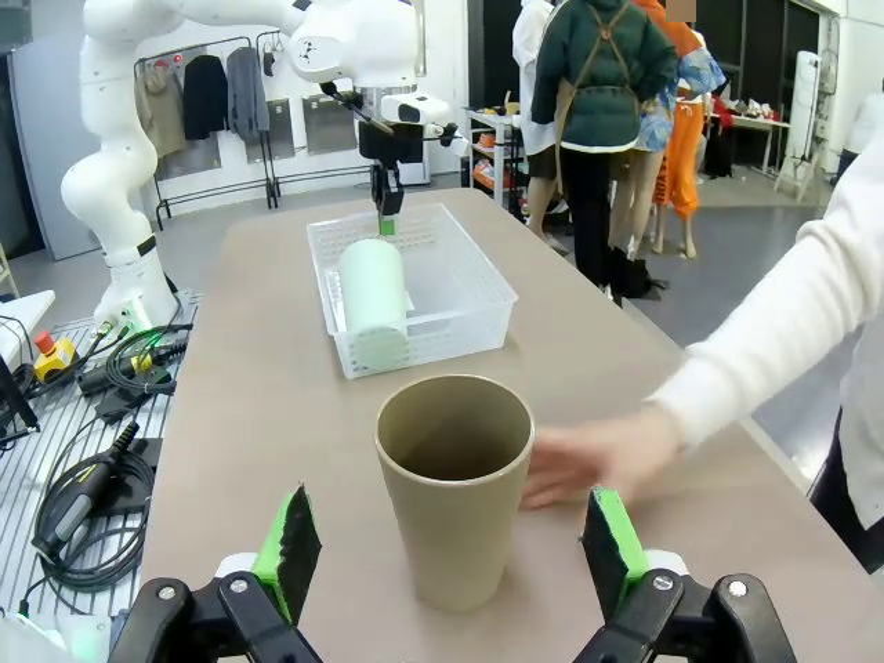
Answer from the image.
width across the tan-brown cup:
73 mm
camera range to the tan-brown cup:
230 mm
